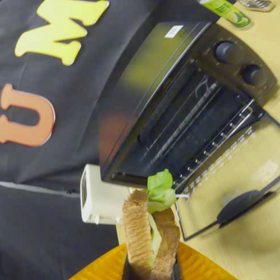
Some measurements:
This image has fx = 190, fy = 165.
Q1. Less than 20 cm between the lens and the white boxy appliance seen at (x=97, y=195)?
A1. no

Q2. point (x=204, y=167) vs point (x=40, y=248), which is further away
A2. Of point (x=204, y=167) and point (x=40, y=248), the one with the larger depth is point (x=40, y=248).

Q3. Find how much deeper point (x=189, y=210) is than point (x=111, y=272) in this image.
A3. The camera's distance to point (x=189, y=210) is greater than its distance to point (x=111, y=272) by 29.1 cm.

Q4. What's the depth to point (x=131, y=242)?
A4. The distance between the camera and point (x=131, y=242) comes out to 10.0 cm.

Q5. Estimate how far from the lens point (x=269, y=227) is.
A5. From the lens, point (x=269, y=227) is about 19.8 cm away.

